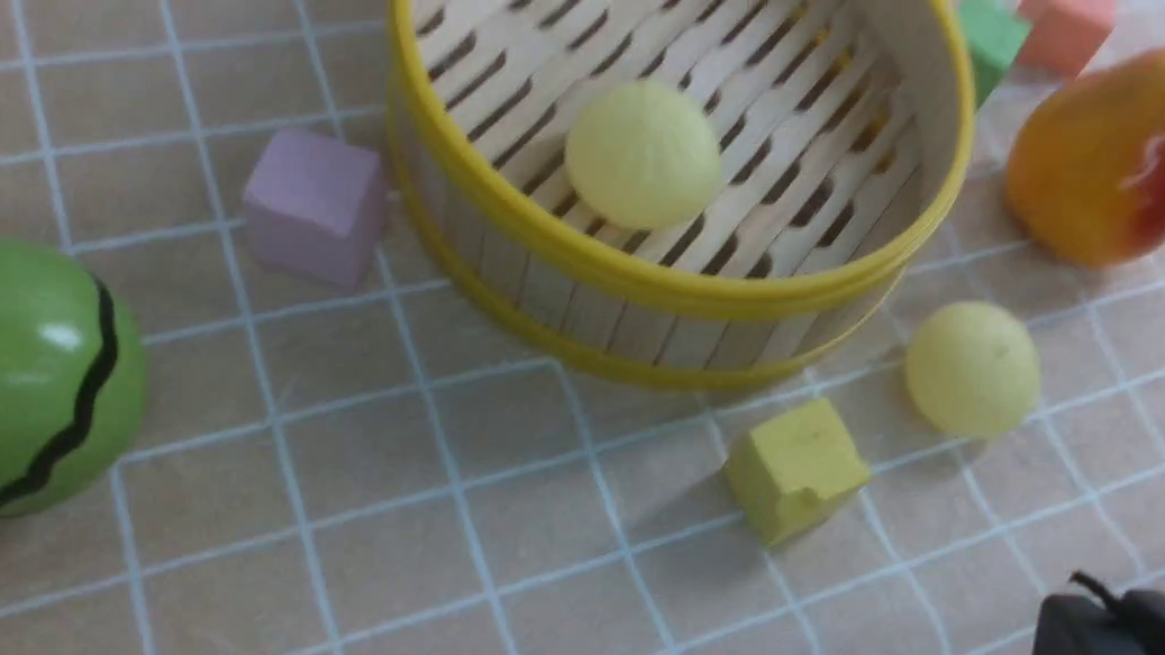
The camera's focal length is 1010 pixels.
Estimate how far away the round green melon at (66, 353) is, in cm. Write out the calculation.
Real size: about 6.7 cm
Opposite edges: (66, 255), (66, 500)
Size in pixels = 500 - 255 = 245 px
Depth = focal length * real size / size in pixels = 1010 * 6.7 / 245 = 27.6 cm
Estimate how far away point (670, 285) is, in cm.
32.4
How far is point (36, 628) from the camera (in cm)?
28.4
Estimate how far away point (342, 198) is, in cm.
33.5
